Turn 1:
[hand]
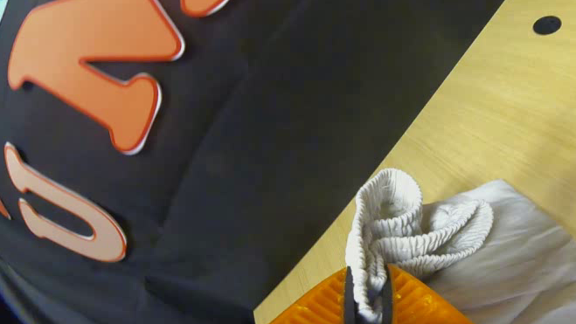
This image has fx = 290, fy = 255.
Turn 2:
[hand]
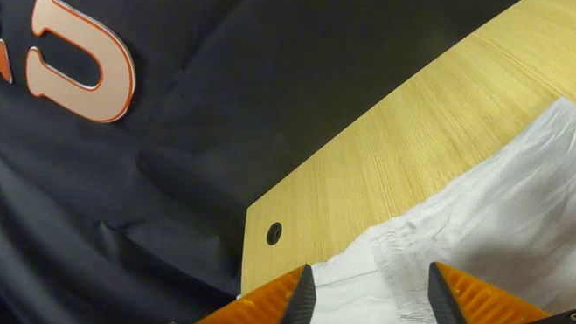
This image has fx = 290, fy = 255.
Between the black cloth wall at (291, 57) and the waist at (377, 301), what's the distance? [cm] roughly 37.3 cm
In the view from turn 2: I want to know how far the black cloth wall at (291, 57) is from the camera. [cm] I'd say 38.3 cm.
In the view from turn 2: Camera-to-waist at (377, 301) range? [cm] 24.0 cm.
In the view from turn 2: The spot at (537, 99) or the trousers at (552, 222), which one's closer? The trousers at (552, 222), by the look of it.
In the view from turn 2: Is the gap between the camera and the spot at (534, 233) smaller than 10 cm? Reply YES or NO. NO.
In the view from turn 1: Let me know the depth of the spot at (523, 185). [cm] I'd estimate 16.5 cm.
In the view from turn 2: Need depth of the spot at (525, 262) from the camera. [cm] It's roughly 14.9 cm from the lens.
